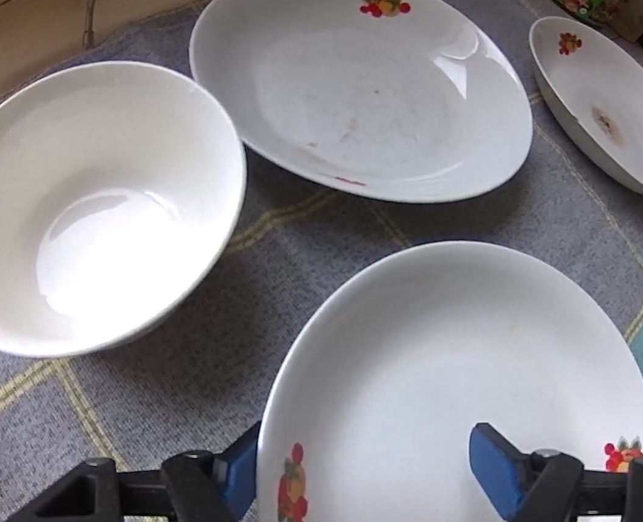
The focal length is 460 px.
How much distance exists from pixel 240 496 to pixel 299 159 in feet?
0.472

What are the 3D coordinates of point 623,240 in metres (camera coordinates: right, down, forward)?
(0.194, -0.019, 0.250)

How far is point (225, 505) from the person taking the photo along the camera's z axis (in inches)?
2.96

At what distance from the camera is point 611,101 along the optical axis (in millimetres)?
315

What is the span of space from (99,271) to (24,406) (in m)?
0.061

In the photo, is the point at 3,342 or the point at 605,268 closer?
the point at 3,342

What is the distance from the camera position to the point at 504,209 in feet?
0.761

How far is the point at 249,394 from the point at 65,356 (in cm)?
7.7

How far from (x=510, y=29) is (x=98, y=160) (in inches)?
12.96

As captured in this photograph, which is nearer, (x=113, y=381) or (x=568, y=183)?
(x=113, y=381)

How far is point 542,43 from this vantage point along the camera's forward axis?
29.2 centimetres

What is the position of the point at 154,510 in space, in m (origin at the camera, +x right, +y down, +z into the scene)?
(-0.039, 0.053, 0.085)

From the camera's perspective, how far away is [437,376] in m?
0.158

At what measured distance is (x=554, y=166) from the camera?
0.261 m

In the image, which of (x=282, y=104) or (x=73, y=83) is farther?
(x=282, y=104)

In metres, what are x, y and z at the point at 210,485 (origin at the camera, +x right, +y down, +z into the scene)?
(-0.024, 0.045, 0.083)

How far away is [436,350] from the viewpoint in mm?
161

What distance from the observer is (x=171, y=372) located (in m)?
0.162

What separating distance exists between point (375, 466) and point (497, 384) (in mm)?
58

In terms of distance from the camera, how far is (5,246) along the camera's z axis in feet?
0.471

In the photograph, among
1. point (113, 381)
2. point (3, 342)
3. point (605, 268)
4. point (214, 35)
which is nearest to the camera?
point (3, 342)

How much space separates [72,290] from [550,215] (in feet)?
0.805

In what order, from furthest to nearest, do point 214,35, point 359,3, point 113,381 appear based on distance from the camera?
1. point 359,3
2. point 214,35
3. point 113,381
